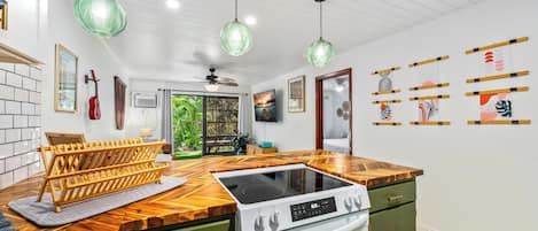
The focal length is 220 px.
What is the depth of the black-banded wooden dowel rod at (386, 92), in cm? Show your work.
Edges: (371, 94), (400, 90)
Real span: about 32.6 cm
Span in pixels = sqrt((400 - 371)^2 + (94 - 90)^2) = 29 px
Depth = focal length * real span / span in pixels = 220 * 32.6 / 29 = 247.3 cm
